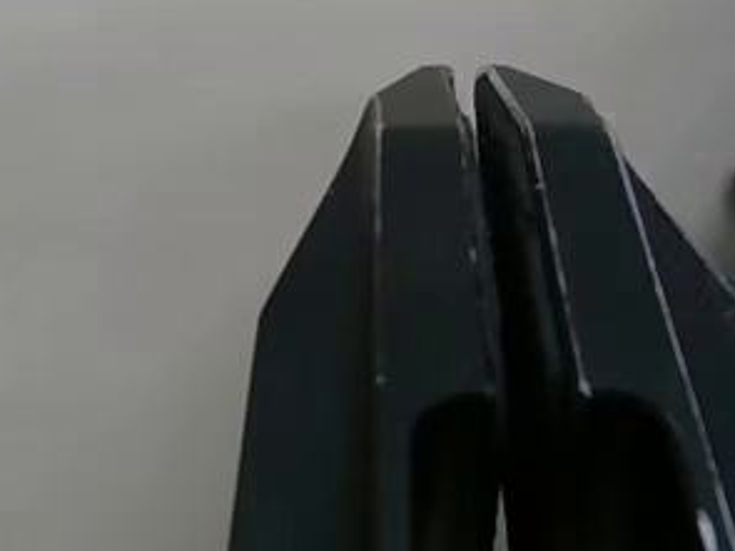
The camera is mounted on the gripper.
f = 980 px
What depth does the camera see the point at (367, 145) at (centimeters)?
~7.1 cm

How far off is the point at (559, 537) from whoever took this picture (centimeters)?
~6.4 cm

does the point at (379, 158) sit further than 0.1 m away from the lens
No

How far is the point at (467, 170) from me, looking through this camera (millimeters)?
~69 mm

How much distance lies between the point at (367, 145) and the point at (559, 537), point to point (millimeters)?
~30 mm

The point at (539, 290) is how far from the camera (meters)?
~0.063 m

